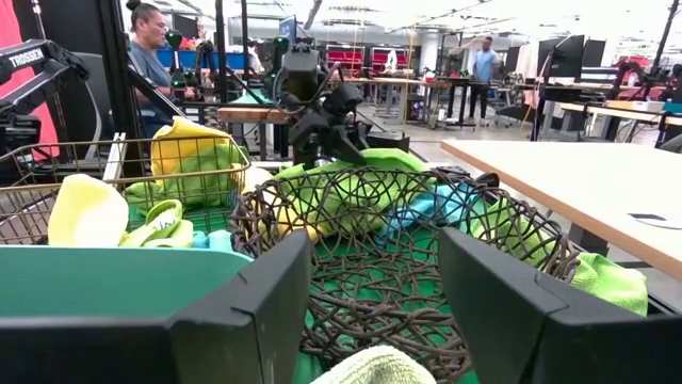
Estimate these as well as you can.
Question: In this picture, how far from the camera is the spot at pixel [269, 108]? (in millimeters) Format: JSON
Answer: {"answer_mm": 2119}

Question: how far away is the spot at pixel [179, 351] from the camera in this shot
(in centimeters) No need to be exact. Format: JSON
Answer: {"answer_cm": 4}

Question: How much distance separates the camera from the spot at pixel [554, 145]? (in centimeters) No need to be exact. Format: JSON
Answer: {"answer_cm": 114}

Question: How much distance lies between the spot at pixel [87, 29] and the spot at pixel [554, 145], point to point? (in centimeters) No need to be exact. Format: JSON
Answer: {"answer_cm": 297}

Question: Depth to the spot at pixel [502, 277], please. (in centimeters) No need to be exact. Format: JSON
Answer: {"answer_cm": 7}

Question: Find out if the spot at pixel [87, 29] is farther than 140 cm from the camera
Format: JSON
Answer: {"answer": true}

